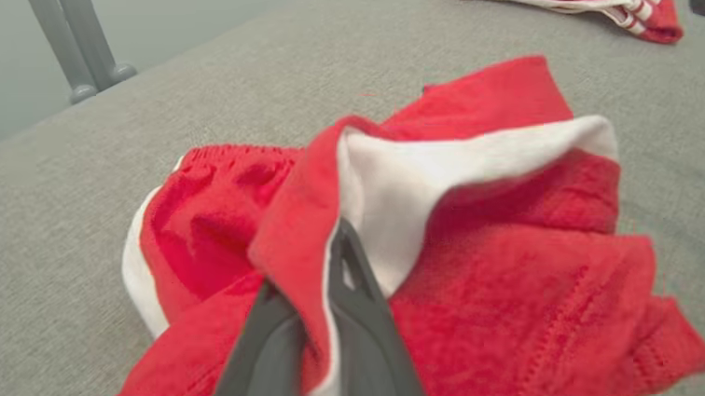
The estimated depth of pixel (34, 163) from the camera is 26.9 cm.
In the depth comparison of pixel (633, 142) and pixel (670, 258), the closer one is pixel (670, 258).
The direct distance between pixel (670, 258) and pixel (11, 26) works out to 66.1 cm.
